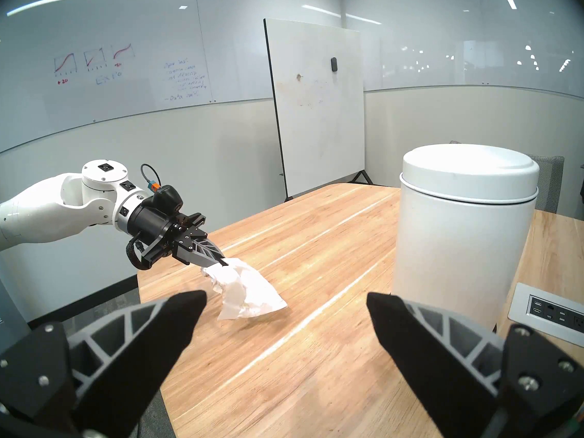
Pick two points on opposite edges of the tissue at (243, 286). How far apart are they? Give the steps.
Actual span: about 10.4 cm
Endpoints: (233, 257), (254, 317)
Span in the image = sqrt((254 - 233)^2 + (317 - 257)^2) = 64 px
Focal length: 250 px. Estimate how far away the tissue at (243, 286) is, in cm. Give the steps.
Distance = focal length * actual span / span in the image = 250 * 10.4 / 64 = 40.6 cm
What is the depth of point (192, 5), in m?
1.55
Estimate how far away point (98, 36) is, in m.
1.26
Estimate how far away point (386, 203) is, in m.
0.88
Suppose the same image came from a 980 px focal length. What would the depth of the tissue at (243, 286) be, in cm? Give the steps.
Distance = focal length * actual span / span in the image = 980 * 10.4 / 64 = 159.2 cm
